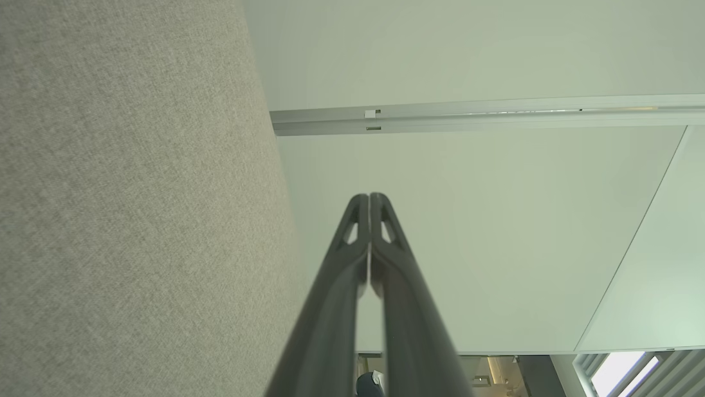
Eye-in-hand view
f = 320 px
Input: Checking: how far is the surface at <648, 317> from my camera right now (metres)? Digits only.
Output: 0.961
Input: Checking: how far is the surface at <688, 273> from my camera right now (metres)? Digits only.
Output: 0.843
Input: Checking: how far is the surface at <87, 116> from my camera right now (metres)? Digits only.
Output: 0.148
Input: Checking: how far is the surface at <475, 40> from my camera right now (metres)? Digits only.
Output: 0.587
